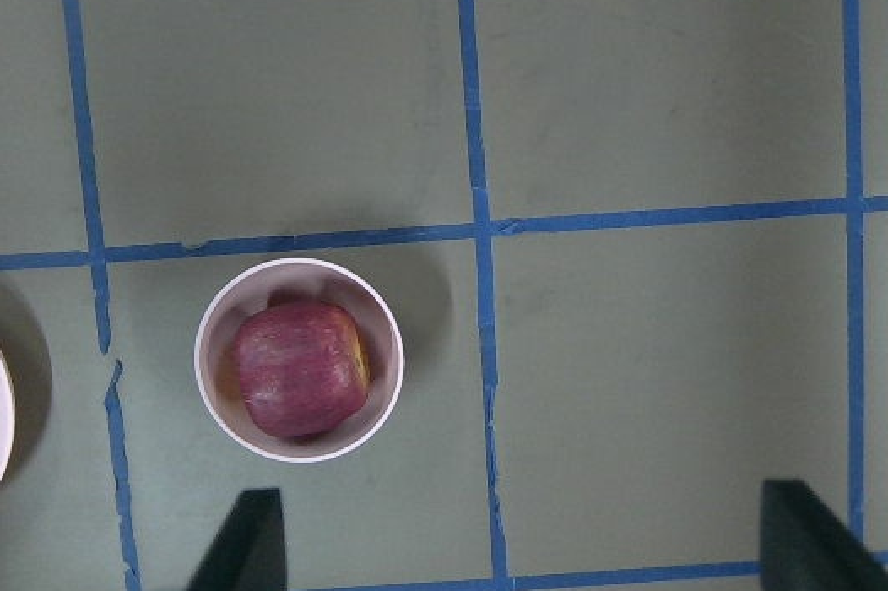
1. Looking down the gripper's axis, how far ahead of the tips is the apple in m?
approximately 0.276 meters
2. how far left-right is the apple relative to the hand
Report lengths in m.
left by 0.104 meters
